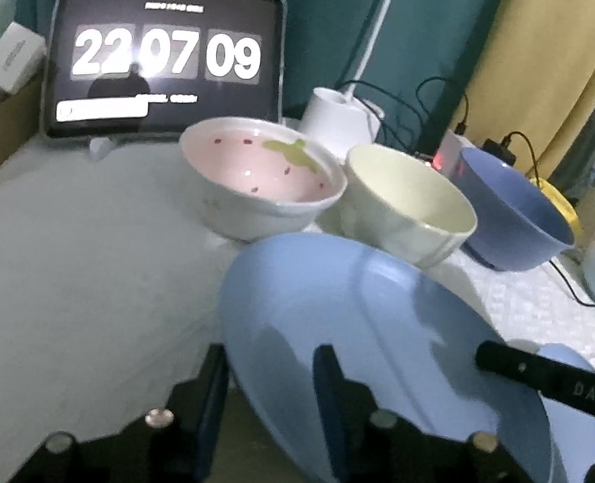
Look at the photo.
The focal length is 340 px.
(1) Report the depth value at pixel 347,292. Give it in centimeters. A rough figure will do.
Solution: About 20 centimeters.
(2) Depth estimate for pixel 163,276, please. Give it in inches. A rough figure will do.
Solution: About 8 inches.
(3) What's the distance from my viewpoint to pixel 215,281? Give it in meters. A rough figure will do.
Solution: About 0.21 meters.
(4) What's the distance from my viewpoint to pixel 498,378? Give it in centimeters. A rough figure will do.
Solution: About 17 centimeters.
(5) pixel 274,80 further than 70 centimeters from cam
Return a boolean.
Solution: False
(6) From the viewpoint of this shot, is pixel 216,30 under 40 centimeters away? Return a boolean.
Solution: True
